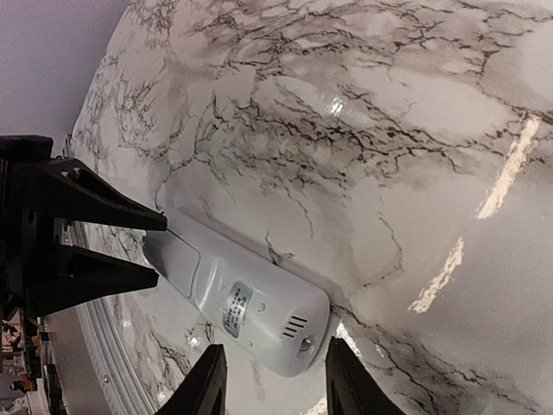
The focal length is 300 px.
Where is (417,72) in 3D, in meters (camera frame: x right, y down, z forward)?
(0.063, -0.057, 0.108)

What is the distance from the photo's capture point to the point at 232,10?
207mm

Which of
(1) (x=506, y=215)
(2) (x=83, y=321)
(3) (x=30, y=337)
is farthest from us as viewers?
(3) (x=30, y=337)

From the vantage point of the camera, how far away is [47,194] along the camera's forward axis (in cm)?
11.2

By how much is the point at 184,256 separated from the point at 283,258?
0.184ft

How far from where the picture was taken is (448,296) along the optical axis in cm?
9.1

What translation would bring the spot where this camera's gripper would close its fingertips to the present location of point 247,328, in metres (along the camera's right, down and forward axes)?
(-0.012, 0.002, 0.027)

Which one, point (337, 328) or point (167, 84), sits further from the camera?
point (167, 84)

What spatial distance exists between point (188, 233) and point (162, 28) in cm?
27.8

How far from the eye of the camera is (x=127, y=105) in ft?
1.06

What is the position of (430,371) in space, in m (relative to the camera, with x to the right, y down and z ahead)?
(0.061, 0.062, 0.089)

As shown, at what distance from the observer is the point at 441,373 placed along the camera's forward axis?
0.282ft

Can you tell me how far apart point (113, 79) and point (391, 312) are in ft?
1.58

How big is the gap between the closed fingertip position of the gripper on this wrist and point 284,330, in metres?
0.02

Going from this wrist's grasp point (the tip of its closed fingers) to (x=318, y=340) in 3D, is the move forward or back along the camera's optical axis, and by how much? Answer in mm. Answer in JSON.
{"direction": "forward", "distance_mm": 21}

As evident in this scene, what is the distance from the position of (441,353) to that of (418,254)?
0.04 metres

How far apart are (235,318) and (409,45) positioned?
146mm

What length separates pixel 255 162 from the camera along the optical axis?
0.16 m

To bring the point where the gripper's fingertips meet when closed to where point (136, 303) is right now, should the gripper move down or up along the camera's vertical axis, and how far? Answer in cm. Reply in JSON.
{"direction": "down", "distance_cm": 3.7}

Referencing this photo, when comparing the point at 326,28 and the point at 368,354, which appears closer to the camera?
the point at 368,354

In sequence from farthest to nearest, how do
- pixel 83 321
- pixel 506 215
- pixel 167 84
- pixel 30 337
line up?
1. pixel 30 337
2. pixel 83 321
3. pixel 167 84
4. pixel 506 215

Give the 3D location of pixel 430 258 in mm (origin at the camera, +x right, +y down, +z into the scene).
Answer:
(59, 20, 98)

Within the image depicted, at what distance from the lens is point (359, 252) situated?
0.12 m

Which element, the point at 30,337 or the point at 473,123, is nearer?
the point at 473,123

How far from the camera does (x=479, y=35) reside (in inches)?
3.51

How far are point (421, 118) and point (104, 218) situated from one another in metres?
0.15

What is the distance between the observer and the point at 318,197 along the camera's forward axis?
134 millimetres
